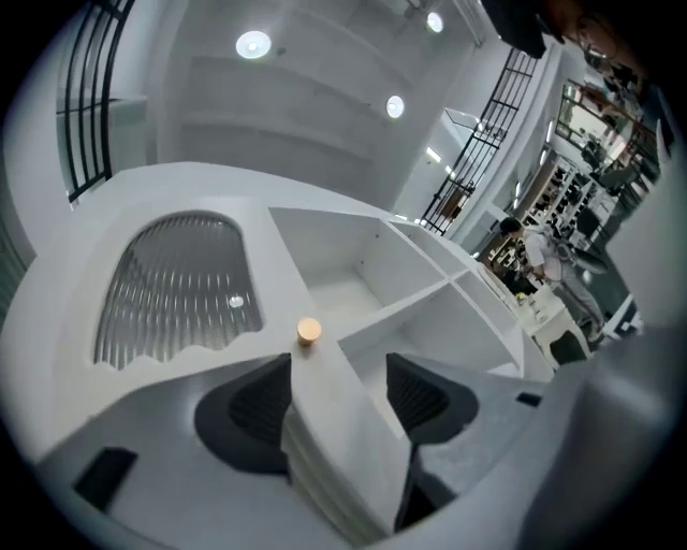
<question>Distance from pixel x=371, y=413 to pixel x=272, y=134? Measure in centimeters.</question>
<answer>493.7 centimeters</answer>
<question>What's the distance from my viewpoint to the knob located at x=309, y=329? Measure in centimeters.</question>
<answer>13.4 centimeters</answer>
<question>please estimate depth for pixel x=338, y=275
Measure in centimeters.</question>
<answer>62.0 centimeters</answer>
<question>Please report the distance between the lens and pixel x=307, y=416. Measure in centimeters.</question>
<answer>10.0 centimeters</answer>
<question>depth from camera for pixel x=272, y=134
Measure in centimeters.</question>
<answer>305.2 centimeters</answer>
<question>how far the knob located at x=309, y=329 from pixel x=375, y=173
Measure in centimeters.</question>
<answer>612.2 centimeters</answer>
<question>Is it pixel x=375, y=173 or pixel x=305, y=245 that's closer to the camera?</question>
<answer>Pixel x=305, y=245</answer>
